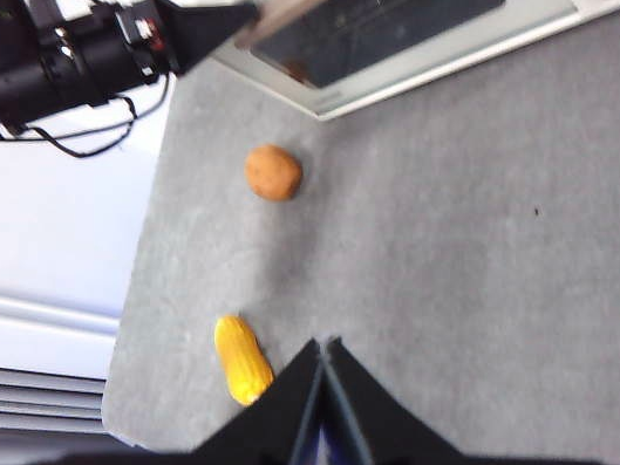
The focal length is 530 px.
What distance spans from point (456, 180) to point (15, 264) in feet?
4.23

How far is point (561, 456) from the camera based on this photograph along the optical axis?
336 millimetres

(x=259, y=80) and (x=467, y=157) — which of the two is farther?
(x=259, y=80)

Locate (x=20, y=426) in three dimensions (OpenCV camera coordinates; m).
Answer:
(-0.751, 0.507, 1.390)

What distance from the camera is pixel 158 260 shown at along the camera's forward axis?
2.908 ft

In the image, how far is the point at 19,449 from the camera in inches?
54.38

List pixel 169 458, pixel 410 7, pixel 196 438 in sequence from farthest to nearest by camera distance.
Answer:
pixel 196 438
pixel 410 7
pixel 169 458

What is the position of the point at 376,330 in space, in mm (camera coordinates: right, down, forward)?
(62, 92, 486)

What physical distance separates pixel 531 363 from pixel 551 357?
0.01m

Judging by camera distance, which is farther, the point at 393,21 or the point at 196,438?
the point at 196,438

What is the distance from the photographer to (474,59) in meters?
0.46

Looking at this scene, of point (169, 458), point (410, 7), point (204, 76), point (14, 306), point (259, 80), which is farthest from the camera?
point (14, 306)

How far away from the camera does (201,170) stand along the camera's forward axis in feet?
2.83

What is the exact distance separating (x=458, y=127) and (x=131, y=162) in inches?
49.90

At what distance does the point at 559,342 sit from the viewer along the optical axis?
0.36 m

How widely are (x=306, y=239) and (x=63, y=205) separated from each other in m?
1.08

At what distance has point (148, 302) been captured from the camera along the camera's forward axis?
0.87 m

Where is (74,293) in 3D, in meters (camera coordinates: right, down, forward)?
(-0.646, 0.168, 1.478)

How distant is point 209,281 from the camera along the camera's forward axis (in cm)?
74.4

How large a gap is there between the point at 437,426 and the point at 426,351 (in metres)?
0.06

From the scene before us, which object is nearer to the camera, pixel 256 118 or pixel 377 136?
pixel 377 136

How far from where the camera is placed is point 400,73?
0.50 metres
